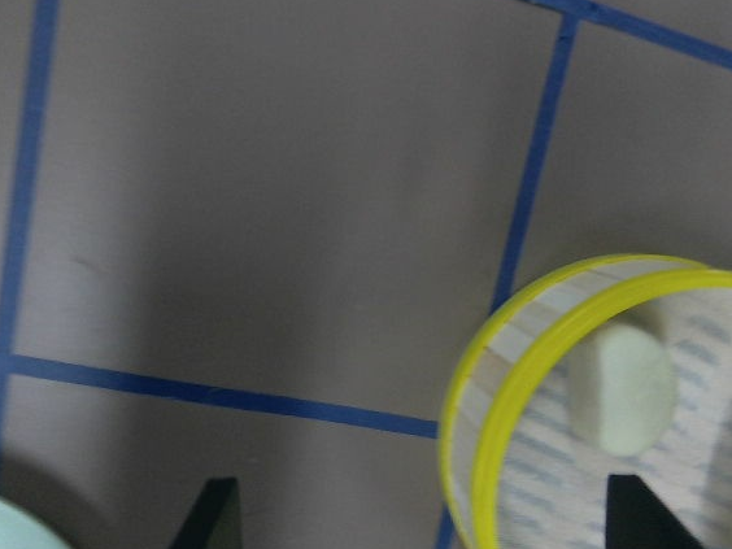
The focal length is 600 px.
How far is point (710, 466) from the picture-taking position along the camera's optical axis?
0.321 m

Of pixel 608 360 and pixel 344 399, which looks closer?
pixel 608 360

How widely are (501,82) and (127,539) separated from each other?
1.004 feet

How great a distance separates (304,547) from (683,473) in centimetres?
20.8

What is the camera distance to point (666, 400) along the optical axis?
30.1cm

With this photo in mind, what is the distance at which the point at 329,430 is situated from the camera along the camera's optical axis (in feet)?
1.060

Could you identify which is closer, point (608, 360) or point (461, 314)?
point (608, 360)

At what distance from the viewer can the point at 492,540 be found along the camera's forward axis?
0.269m

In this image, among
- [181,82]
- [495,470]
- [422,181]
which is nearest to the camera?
[495,470]

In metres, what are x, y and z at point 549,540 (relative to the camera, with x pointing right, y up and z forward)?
(0.094, -0.136, 0.307)

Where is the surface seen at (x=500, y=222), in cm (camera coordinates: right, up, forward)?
(7.2, 2.8, 32.2)

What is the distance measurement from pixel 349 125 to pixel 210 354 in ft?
0.445

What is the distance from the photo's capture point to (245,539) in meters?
0.324

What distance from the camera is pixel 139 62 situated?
281mm

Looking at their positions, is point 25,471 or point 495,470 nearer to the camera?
point 495,470

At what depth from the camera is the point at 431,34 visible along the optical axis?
301 mm

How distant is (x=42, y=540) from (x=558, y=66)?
351 mm

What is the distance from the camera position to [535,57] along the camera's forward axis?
312 mm

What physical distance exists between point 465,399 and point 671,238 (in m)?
0.153

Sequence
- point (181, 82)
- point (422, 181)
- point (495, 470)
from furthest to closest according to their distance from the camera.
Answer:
point (422, 181), point (181, 82), point (495, 470)

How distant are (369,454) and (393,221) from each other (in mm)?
128

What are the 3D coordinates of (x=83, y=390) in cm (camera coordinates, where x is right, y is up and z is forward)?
(-13.9, -5.7, 29.9)

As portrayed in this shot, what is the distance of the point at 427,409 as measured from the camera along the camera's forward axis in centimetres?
33.0
